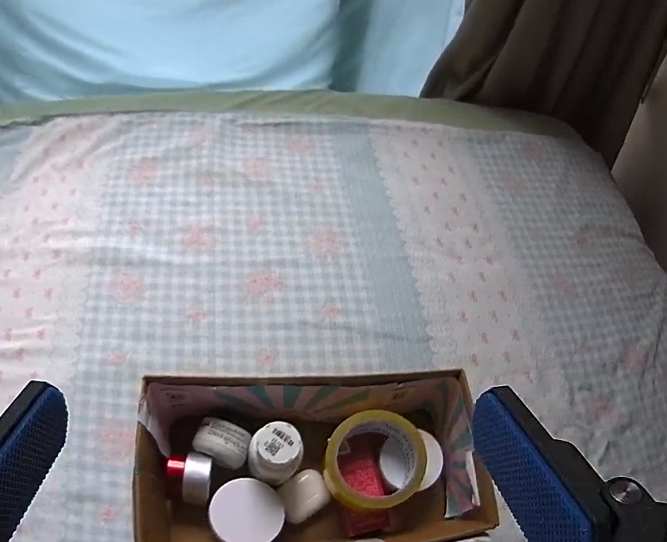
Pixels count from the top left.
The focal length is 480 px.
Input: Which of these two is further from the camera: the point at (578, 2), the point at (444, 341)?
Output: When the point at (578, 2) and the point at (444, 341) are compared by camera distance, the farther is the point at (578, 2).
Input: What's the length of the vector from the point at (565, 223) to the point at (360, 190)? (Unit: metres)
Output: Taking depth into account, the point at (565, 223) and the point at (360, 190) are 0.357 m apart.
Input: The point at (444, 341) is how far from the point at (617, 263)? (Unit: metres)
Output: The direct distance between the point at (617, 263) and the point at (444, 341) works out to 0.379 m.
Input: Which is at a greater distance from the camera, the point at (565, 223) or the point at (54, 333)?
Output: Out of the point at (565, 223) and the point at (54, 333), the one further from the camera is the point at (565, 223).
